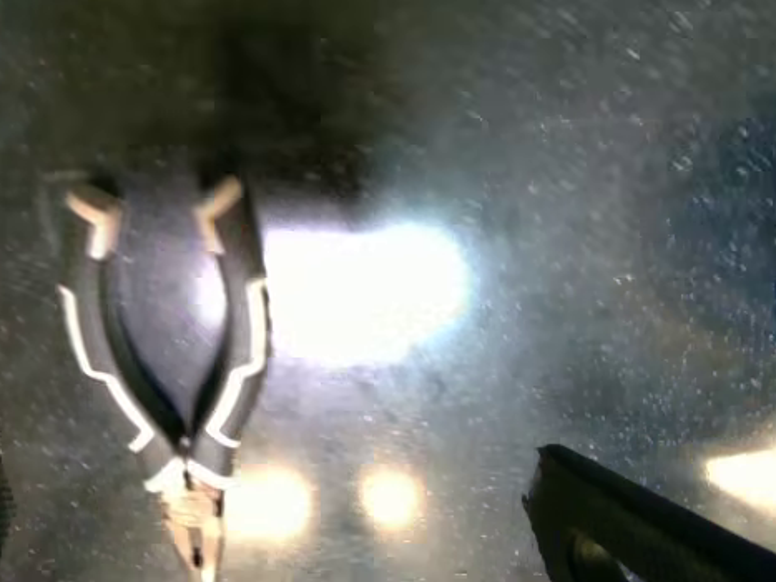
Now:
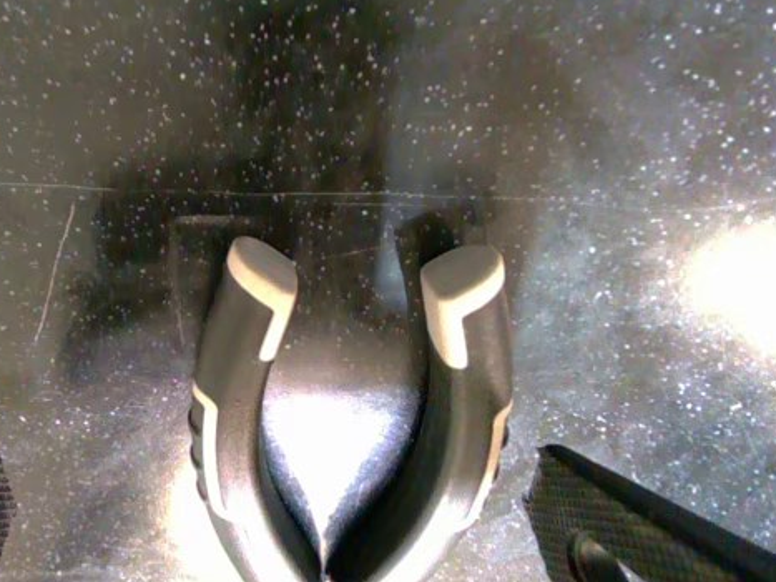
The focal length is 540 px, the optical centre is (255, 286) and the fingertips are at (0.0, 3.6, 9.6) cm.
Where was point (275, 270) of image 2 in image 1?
[97, 200]
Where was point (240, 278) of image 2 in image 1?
[75, 208]
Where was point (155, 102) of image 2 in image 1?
[16, 102]
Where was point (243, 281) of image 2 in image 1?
[77, 209]
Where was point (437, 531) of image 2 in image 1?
[235, 377]
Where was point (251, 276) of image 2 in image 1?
[83, 206]
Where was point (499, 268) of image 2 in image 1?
[236, 187]
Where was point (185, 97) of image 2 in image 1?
[34, 98]
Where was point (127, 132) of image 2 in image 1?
[0, 122]
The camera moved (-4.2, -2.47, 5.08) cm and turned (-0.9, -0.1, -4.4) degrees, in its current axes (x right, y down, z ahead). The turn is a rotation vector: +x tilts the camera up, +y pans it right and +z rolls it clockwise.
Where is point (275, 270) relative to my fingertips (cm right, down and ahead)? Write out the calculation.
In image 1: (97, 200)
Lens distortion: small
Without the rotation = (97, 200) rotated by (0.9, 0.1, 4.4) degrees = (105, 179)
Parallax in x = 105 - 275 = -170 px
Pixels from centre = 105 - 255 = -150 px
Depth = (focal length * move right - pixels from centre * move ahead) / parallax = (540 * (-4.2) - (-150) * 5.08) / (-170) = (-2268 - (-762)) / (-170) = -1506 / (-170) = 8.9 cm
Right of the camera = (x - centre x) * depth / focal length = (275 - 255) * 8.9 / 540 = 0.3 cm
Down from the camera = (y - centre y) * depth / focal length = (270 - 286) * 8.9 / 540 = -0.3 cm
From the fingertips = (right, down, depth) - fingertips = (0.3, -0.3, 8.9) - (0.0, 3.6, 9.6) = (0.3, -3.9, -0.7) cm
Between the fingers? no
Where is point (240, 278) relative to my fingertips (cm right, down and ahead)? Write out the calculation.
In image 1: (75, 208)
Lens distortion: small
Without the rotation = (75, 208) rotated by (0.9, 0.1, 4.4) degrees = (82, 186)
Parallax in x = 82 - 240 = -158 px
Pixels from centre = 82 - 255 = -173 px
Depth = (focal length * move right - pixels from centre * move ahead) / parallax = (540 * (-4.2) - (-173) * 5.08) / (-158) = (-2268 - (-878.84)) / (-158) = -1389.16 / (-158) = 8.8 cm
Right of the camera = (x - centre x) * depth / focal length = (240 - 255) * 8.8 / 540 = -0.2 cm
Down from the camera = (y - centre y) * depth / focal length = (278 - 286) * 8.8 / 540 = -0.1 cm
From the fingertips = (right, down, depth) - fingertips = (-0.2, -0.1, 8.8) - (0.0, 3.6, 9.6) = (-0.2, -3.7, -0.8) cm
Between the fingers? no
